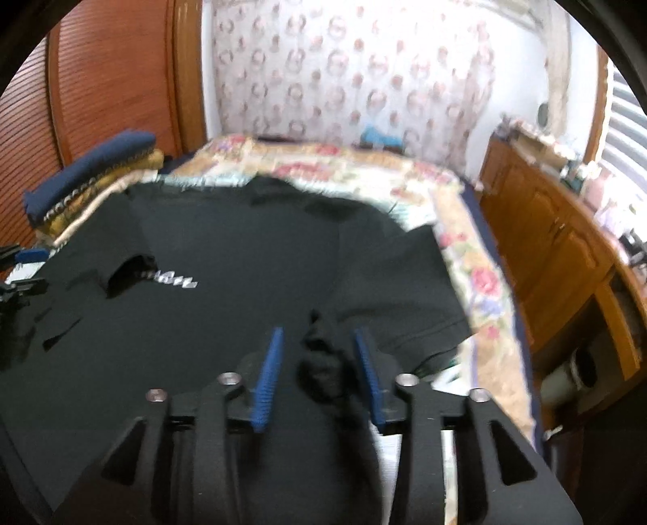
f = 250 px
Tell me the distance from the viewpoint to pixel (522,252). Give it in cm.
Estimated at 103.9 cm.
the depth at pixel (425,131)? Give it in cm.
Pixel (425,131) sits about 157.8 cm away.
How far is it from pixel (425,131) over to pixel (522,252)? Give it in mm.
The distance is about 1145 mm.
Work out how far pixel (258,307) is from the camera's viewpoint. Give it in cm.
18.2 cm.
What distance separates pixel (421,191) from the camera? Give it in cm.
97.1 cm.
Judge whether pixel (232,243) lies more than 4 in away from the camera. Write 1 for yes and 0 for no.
1
